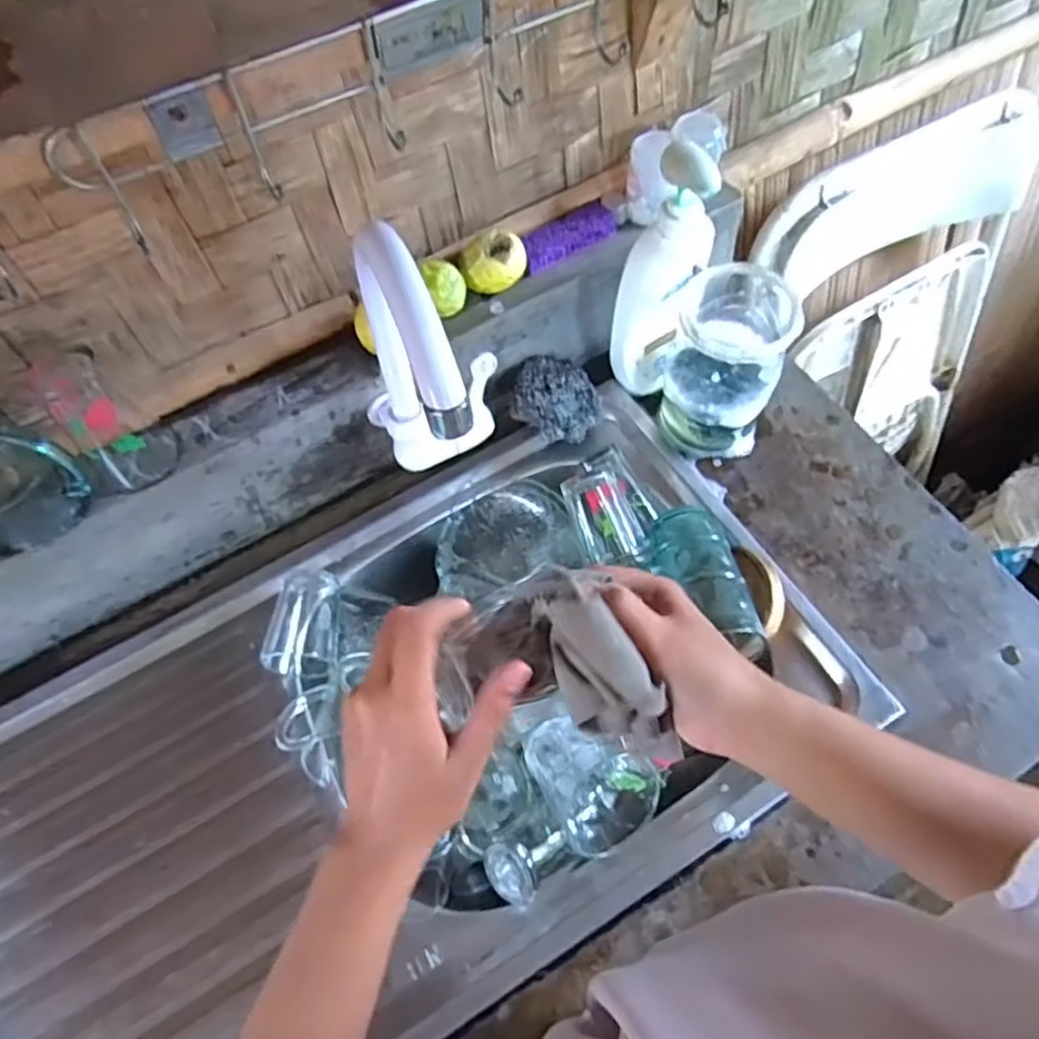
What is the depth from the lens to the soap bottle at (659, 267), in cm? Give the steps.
Edge pixels: (704, 149), (624, 389)
Real size across the line of sight ~ 22.3 cm
Size in the image = sqrt((704 - 624)**2 + (389 - 149)**2) = 253 px
Focal length ~ 710 px
Depth = focal length * real size / size in the image = 710 * 22.3 / 253 = 62.6 cm
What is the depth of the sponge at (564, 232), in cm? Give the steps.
Edge pixels: (526, 255), (613, 212)
Real size across the line of sight ~ 9.1 cm
Size in the image = sqrt((613 - 526)**2 + (255 - 212)**2) = 97 px
Depth = focal length * real size / size in the image = 710 * 9.1 / 97 = 66.6 cm
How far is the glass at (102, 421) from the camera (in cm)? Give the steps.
Edge pixels: (39, 356), (163, 480)
Real size across the line of sight ~ 13.7 cm
Size in the image = sqrt((163 - 39)**2 + (480 - 356)**2) = 175 px
Depth = focal length * real size / size in the image = 710 * 13.7 / 175 = 55.6 cm
